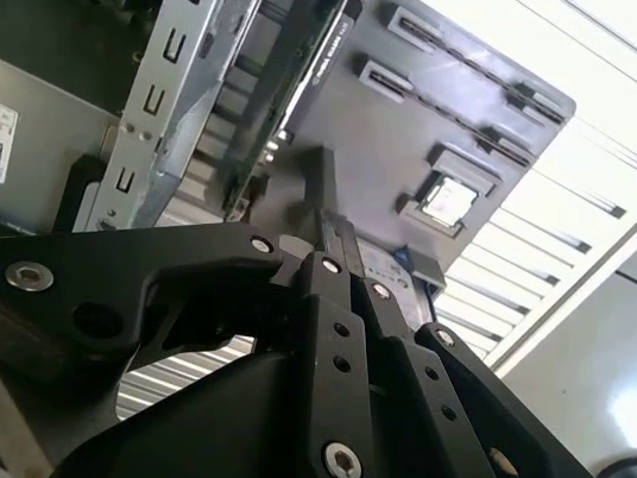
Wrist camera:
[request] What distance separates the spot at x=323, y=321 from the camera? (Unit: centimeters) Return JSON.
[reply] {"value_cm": 9.1}
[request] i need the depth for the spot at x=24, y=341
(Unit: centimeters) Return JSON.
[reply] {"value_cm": 6.3}
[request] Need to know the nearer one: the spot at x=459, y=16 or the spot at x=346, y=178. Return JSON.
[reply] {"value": "spot at x=459, y=16"}
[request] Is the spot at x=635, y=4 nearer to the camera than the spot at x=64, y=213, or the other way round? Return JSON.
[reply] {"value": "spot at x=64, y=213"}
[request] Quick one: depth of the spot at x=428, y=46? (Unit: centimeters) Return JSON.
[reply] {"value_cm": 31.4}
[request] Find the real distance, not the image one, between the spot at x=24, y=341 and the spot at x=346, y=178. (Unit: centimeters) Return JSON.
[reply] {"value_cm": 31.9}
